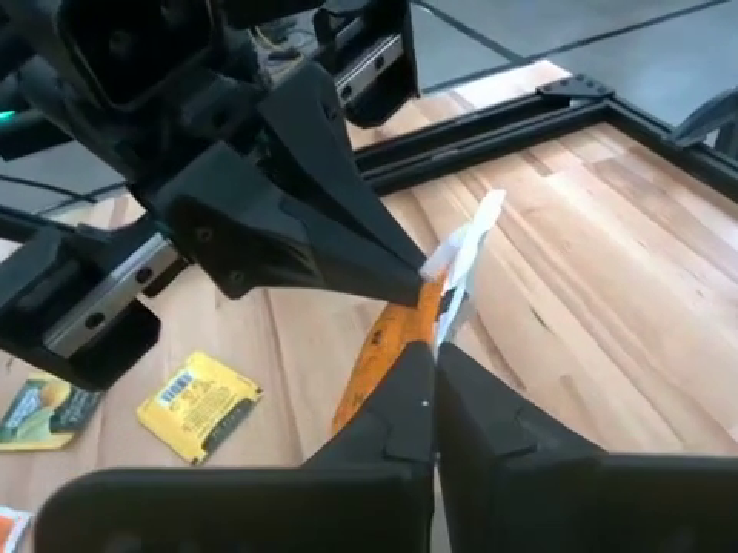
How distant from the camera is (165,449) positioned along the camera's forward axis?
0.337 meters

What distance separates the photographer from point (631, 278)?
0.363 metres

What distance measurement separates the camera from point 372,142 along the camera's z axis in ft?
1.840

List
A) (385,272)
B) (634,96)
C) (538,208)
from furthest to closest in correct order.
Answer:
(634,96) > (538,208) > (385,272)

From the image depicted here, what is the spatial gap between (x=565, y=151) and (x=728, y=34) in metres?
2.831

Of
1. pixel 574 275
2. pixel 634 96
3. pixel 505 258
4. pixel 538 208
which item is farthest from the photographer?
pixel 634 96

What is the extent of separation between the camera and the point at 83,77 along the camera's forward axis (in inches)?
5.73

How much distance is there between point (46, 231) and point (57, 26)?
5.5 centimetres

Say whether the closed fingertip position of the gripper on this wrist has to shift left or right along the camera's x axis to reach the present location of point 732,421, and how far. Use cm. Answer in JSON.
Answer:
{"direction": "right", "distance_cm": 19.2}

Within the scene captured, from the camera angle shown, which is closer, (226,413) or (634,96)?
(226,413)

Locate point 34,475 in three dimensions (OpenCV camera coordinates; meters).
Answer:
(-0.227, 0.136, 0.343)

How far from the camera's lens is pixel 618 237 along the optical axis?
39.6 centimetres

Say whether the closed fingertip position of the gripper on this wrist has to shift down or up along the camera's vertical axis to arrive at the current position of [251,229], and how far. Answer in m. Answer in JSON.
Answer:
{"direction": "up", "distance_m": 0.033}

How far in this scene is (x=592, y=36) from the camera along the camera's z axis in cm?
279.0

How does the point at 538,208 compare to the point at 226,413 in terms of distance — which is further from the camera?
the point at 538,208

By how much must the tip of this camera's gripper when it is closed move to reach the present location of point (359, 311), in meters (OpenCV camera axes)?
(-0.021, 0.008, 0.287)

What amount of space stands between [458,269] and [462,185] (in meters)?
0.382

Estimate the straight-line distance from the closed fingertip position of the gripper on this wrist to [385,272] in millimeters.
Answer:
42

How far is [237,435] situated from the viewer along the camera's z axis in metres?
0.334

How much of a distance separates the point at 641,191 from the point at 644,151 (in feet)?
0.220

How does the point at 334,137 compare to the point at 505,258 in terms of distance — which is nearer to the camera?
the point at 334,137

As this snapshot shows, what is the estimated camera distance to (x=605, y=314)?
34.5 cm

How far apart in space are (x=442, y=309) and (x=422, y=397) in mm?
46

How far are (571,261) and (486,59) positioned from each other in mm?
2780

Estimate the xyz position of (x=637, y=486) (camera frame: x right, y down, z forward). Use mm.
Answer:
(19, 15, 35)

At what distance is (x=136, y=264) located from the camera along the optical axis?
0.165 meters

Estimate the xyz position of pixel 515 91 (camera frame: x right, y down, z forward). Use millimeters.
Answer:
(176, -221, 591)
